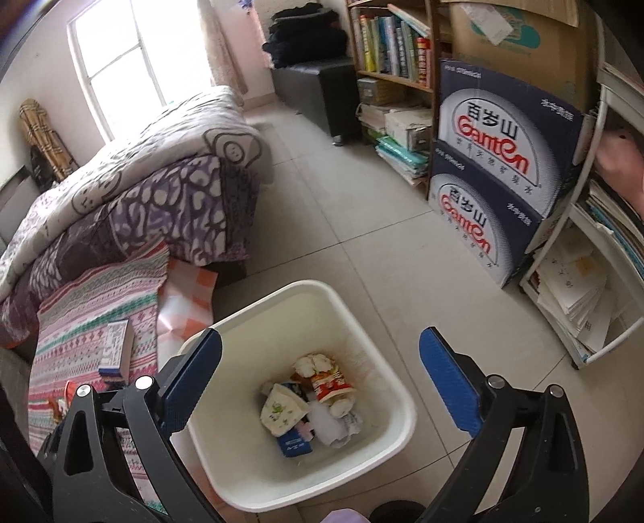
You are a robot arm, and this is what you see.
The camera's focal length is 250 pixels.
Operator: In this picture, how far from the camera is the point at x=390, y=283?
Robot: 59.1 centimetres.
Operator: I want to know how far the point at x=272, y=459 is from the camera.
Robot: 31.6 centimetres.
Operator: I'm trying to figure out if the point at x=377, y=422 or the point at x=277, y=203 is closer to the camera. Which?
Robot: The point at x=377, y=422.
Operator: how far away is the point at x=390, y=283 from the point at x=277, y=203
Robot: 49.6 centimetres.
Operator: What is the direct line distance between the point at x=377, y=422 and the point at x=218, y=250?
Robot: 44.5 centimetres.
